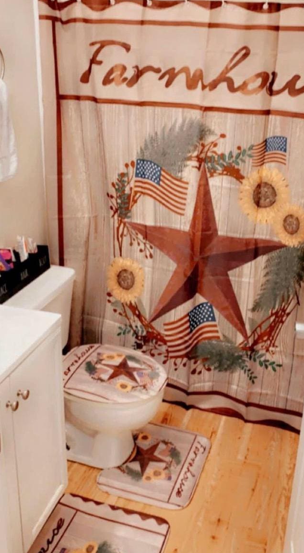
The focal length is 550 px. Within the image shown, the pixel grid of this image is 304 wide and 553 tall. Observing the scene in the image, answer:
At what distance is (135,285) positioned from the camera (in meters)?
2.50

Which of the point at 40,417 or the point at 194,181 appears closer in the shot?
the point at 40,417

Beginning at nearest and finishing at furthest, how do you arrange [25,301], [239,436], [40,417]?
[40,417], [25,301], [239,436]

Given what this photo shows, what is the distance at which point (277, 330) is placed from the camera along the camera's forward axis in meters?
2.38

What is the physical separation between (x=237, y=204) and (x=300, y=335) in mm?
936

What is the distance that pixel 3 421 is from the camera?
1.47 metres

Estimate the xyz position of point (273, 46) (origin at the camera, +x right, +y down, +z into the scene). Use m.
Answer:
(0.45, -0.85, 2.01)

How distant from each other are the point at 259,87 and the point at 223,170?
35cm

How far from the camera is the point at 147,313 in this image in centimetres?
252

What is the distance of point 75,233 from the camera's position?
2.46m

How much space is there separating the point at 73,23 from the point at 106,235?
877 mm

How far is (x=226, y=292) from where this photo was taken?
2.39m

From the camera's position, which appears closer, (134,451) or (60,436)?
(60,436)

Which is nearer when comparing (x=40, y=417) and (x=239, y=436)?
(x=40, y=417)

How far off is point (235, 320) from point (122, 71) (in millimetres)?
1152

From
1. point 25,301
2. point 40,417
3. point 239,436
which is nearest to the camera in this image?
point 40,417

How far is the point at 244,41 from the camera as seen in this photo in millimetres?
2025

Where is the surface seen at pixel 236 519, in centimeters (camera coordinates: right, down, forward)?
(31, 89, 198)

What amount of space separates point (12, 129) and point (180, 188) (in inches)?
27.8

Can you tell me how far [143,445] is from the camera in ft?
7.68

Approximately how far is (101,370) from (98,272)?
1.82ft

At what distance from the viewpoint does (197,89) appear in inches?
83.7

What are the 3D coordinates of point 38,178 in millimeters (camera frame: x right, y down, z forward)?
(-489, -419, 2368)
